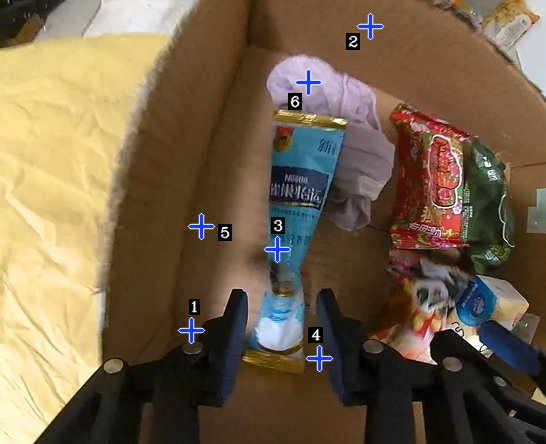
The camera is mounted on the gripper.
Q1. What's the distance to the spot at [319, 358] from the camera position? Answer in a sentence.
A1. The camera is separated from the spot at [319, 358] by 19.0 centimetres.

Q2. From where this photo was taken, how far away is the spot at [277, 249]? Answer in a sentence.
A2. The spot at [277, 249] lies at roughly 15.0 centimetres from the camera.

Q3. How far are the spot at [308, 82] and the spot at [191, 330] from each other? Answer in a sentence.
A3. The spot at [191, 330] lies at a distance from the spot at [308, 82] of about 18.1 centimetres.

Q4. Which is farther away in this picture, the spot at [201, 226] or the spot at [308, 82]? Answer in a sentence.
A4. Between the spot at [201, 226] and the spot at [308, 82], the one lying at greater depth is the spot at [201, 226].

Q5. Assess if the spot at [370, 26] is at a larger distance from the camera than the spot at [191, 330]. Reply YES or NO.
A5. NO

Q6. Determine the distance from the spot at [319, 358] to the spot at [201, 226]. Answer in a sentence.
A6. distance from the spot at [319, 358] to the spot at [201, 226] is roughly 13.5 centimetres

